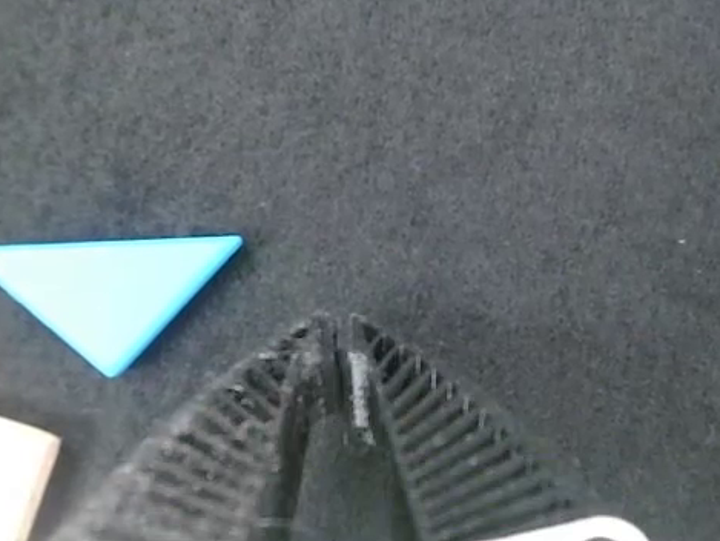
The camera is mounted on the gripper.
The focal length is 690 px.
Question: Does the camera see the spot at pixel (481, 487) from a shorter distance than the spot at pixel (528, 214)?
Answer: Yes

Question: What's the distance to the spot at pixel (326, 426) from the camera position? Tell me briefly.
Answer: 5.3 inches.

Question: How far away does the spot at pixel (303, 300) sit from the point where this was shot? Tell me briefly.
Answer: Maybe 5.5 inches.

